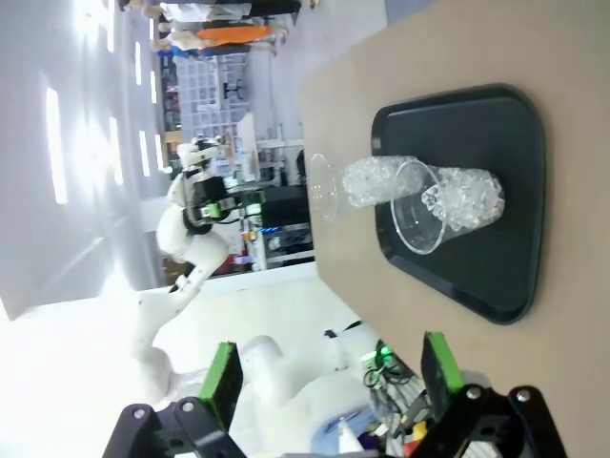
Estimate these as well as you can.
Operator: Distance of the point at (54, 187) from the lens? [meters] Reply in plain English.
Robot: From where the picture was taken, the point at (54, 187) is about 2.612 meters away.
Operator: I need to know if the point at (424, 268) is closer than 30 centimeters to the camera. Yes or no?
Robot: no
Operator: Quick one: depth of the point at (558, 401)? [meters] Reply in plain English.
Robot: From the viewpoint of this photo, the point at (558, 401) is 0.268 meters away.
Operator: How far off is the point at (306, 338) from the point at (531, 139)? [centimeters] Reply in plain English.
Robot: The Euclidean distance from the point at (531, 139) to the point at (306, 338) measures 191.4 centimeters.
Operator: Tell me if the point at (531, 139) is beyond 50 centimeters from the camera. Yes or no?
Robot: no
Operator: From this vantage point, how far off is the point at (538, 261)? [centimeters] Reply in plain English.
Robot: The point at (538, 261) is at a depth of 28.5 centimeters.
